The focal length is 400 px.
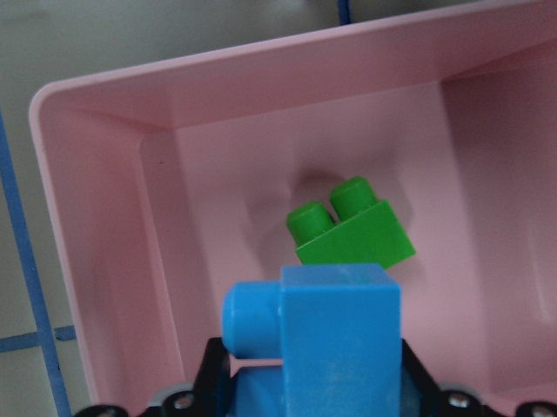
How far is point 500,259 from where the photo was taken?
0.277 metres

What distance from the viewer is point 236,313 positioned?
0.454ft

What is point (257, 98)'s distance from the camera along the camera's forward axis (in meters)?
0.235

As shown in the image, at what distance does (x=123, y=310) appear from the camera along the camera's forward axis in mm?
216

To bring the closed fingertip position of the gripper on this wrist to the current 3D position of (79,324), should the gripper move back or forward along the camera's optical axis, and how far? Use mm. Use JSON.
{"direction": "forward", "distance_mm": 20}

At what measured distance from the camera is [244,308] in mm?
139

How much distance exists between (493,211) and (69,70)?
1.002 ft

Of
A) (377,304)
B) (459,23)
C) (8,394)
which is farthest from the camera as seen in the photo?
(8,394)

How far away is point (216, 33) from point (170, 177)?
102 millimetres

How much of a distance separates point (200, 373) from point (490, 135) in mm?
243

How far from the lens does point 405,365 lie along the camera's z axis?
0.434 feet

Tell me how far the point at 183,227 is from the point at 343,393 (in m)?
0.181

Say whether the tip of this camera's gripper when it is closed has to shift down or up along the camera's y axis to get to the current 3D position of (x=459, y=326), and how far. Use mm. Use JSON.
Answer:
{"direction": "down", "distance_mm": 24}

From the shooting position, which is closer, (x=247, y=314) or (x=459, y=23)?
(x=247, y=314)

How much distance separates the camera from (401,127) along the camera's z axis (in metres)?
0.272

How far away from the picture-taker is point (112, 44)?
27.4 cm

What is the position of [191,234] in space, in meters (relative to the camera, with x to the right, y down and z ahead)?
(-0.062, 0.017, 0.278)

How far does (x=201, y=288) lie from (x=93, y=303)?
9.6cm

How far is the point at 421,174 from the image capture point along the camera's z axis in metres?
0.274

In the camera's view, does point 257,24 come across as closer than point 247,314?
No

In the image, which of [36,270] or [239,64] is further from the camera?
[36,270]

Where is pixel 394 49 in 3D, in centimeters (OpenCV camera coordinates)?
(5.5, -7.8, 19.5)

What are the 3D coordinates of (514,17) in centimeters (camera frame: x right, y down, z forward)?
(10.4, -8.6, 17.8)

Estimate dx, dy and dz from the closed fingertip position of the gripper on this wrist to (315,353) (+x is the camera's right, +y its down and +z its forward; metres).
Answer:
(-0.002, -0.013, -0.035)

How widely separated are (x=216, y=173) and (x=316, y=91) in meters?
0.086

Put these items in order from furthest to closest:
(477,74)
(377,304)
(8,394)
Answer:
(8,394) → (477,74) → (377,304)

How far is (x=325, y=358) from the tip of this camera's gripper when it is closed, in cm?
3.7
